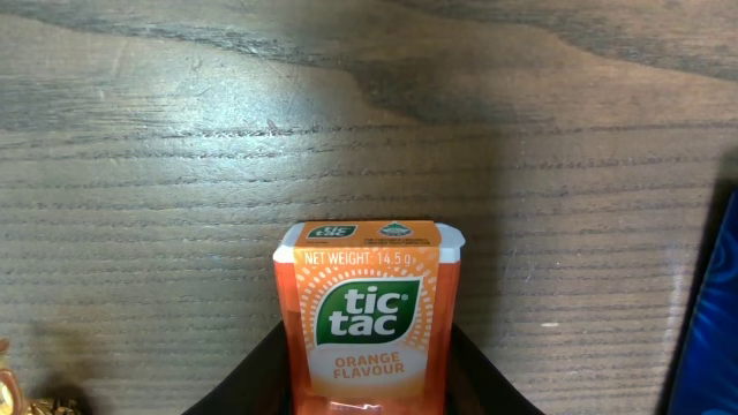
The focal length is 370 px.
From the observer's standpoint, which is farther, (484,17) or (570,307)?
(570,307)

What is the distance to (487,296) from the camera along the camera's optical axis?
0.318 ft

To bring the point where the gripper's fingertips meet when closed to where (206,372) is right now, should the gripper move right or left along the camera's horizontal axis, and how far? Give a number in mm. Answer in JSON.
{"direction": "left", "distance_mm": 41}

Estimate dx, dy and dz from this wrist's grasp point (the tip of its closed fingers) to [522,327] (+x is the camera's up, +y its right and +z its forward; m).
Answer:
(0.004, 0.043, 0.003)

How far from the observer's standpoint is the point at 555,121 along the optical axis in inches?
3.34

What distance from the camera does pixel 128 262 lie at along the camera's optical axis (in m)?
0.089

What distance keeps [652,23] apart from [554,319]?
0.241 feet

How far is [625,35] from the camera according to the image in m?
0.081

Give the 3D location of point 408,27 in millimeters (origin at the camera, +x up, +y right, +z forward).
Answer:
(38, 10, 78)

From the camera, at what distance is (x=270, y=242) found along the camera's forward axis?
9.0cm

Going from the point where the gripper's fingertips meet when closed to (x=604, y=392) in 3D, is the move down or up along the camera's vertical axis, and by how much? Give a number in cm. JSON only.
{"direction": "down", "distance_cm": 1.8}

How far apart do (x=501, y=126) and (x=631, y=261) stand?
5.2cm

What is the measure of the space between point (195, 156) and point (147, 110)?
1.4 centimetres

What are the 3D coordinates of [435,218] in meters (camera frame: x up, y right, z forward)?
(-0.002, 0.018, 0.090)

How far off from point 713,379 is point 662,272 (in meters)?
0.030

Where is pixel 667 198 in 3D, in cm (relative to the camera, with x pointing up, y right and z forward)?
(0.2, 7.6, 9.2)

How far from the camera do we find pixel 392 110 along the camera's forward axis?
82 millimetres

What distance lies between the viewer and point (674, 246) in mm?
96

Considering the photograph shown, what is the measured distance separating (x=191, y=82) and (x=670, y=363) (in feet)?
0.482

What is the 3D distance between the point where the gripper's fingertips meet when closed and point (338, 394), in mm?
18

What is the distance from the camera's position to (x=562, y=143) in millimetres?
86

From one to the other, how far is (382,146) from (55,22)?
0.071 metres

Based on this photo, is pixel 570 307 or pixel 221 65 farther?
pixel 570 307

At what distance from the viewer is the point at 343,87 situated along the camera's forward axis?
0.080 meters
